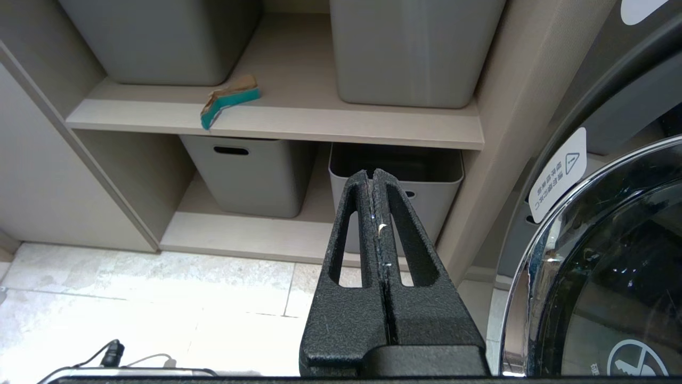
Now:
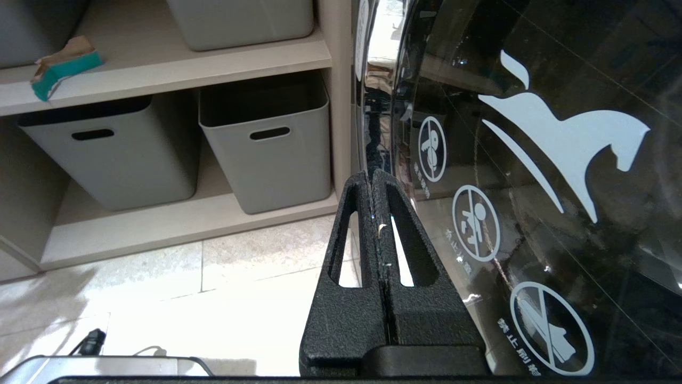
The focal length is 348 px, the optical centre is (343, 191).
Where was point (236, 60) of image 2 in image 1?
[383, 122]
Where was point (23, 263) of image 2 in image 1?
[146, 240]
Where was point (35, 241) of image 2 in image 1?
[159, 222]
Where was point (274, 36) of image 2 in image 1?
[427, 103]
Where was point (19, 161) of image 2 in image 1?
[165, 151]
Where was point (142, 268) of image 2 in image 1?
[237, 274]
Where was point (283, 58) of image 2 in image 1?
[432, 130]
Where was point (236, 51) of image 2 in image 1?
[385, 111]
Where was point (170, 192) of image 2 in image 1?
[279, 208]
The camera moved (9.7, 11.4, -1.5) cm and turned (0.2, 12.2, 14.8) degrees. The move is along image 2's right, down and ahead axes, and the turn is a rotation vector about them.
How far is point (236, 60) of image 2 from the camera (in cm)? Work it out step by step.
Same point in image 1: (383, 122)
Lens distortion: small
Corrected for the turn = (383, 122) rotated by (-0.2, -12.2, -14.8) degrees = (291, 125)
Shift in y = 125 - 60 = 65 px
Pixels from centre = 125 - 191 = -66 px
Depth = (focal length * move down - pixels from centre * move ahead) / shift = (348 * 11.4 - (-66) * (-1.5)) / 65 = (3967.2 - 99) / 65 = 3868.2 / 65 = 59.5 cm
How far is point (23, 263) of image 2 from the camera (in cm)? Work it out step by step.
Same point in image 1: (146, 240)
Lens distortion: small
Corrected for the turn = (146, 240) rotated by (-0.2, -12.2, -14.8) degrees = (58, 316)
Shift in y = 316 - 263 = 53 px
Pixels from centre = 316 - 191 = 125 px
Depth = (focal length * move down - pixels from centre * move ahead) / shift = (348 * 11.4 - 125 * (-1.5)) / 53 = (3967.2 - (-187.5)) / 53 = 4154.7 / 53 = 78.4 cm
